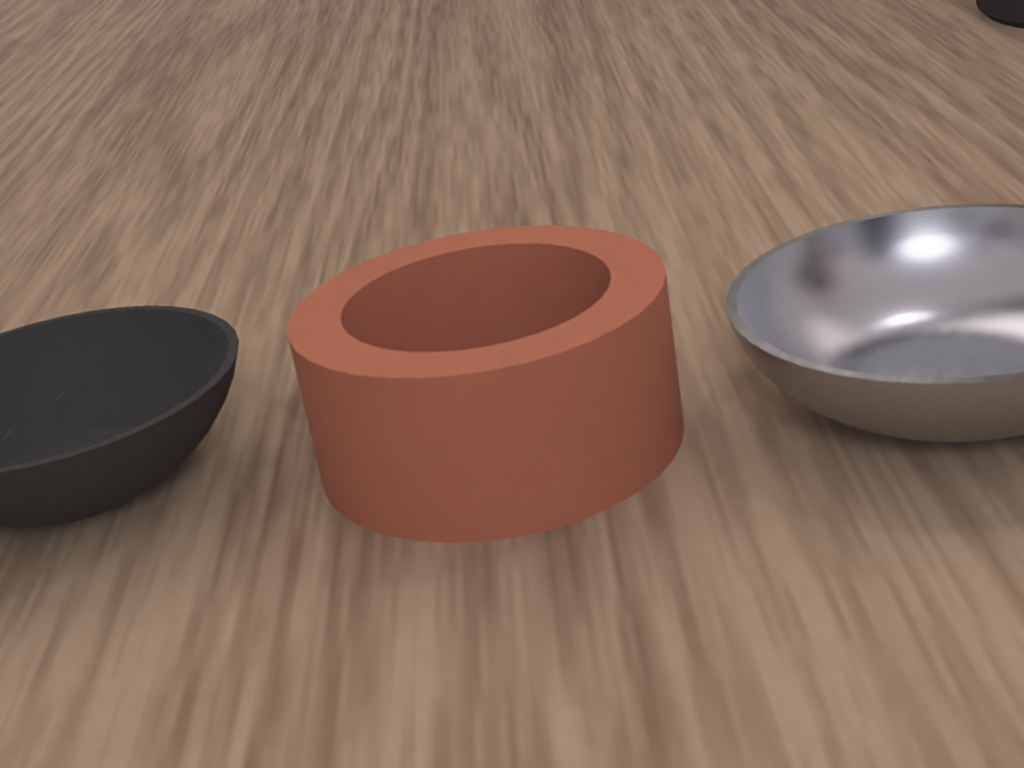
Operator: Tell me which of pixel (905, 285) and pixel (455, 491) is more distant from the lens.
Robot: Pixel (905, 285) lies farther out.
Operator: How far from the camera would you say pixel (482, 602) is?
Robot: The camera is 369 millimeters from pixel (482, 602).
Operator: How far back from pixel (784, 345) is pixel (115, 106) along the optical axis?
Robot: About 487 millimeters further away.
Operator: So how far away from us is pixel (117, 393) in this picture?
Robot: About 493 millimeters.
Operator: From where this photo was taken, how far away is pixel (826, 658)?
Robot: 328 millimeters from the camera.
Operator: distance from pixel (826, 658) to pixel (482, 602)?
Robot: Straight line: 86 millimeters.
